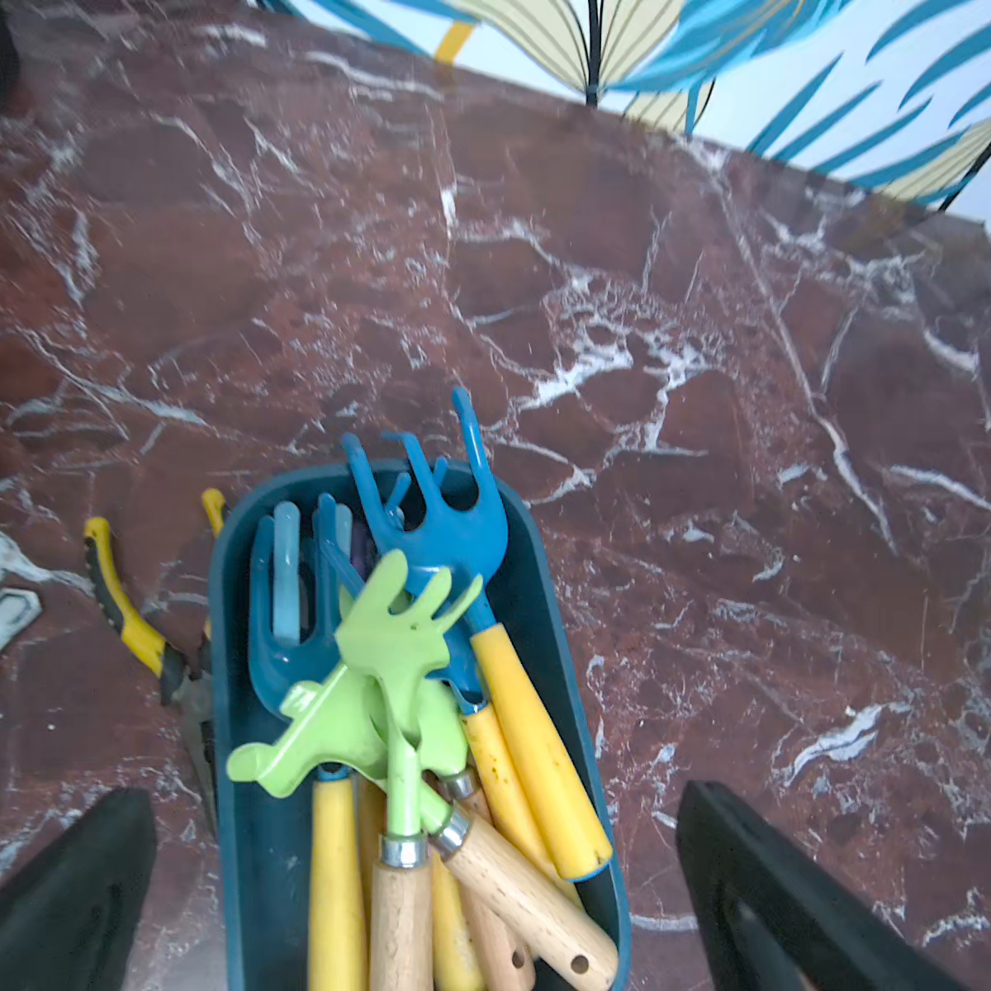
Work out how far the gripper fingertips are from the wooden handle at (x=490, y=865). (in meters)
About 0.157 m.
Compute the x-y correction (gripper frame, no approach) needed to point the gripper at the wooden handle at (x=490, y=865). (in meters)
Right: 0.030 m, down: 0.136 m.
